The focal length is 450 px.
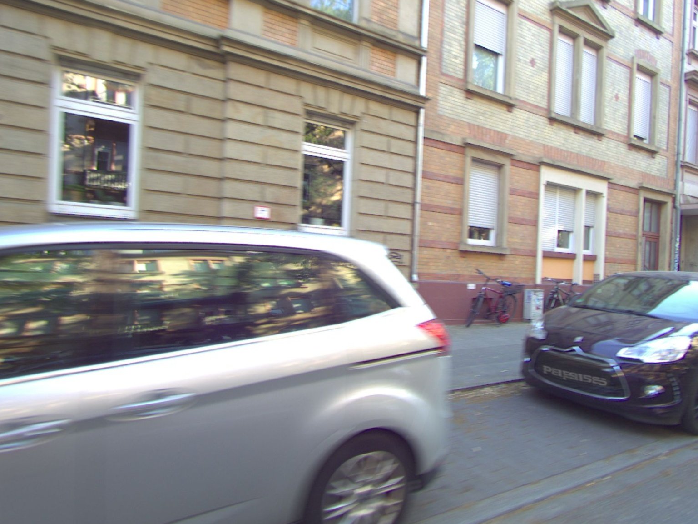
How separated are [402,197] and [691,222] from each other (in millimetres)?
13696

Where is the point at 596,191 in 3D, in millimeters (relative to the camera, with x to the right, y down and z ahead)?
(7041, -1936, 12907)

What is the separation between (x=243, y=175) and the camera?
23.8ft

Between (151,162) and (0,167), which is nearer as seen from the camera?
(0,167)

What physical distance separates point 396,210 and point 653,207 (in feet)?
36.0

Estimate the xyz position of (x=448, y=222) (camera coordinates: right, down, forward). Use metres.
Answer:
(2.19, -0.83, 9.93)

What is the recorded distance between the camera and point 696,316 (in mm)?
4499

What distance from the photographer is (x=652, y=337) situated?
14.0ft

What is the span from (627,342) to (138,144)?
21.7 ft

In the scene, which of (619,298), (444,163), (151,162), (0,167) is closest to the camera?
(619,298)

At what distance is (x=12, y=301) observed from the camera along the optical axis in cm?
163

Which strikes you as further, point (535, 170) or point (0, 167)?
point (535, 170)

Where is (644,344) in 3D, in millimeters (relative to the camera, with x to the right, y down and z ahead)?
(2800, 751, 4314)

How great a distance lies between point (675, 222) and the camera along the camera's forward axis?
1668cm

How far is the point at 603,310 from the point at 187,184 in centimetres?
590

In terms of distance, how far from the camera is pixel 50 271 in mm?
1715

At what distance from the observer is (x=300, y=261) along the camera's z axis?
231 cm

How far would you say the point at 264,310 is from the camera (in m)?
2.39

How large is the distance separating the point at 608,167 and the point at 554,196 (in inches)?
96.8

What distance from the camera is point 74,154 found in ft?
22.0

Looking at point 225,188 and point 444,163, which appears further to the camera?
point 444,163

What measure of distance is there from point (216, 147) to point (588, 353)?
5.86 meters

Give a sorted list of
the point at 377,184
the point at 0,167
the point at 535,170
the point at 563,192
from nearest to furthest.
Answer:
the point at 0,167
the point at 377,184
the point at 535,170
the point at 563,192
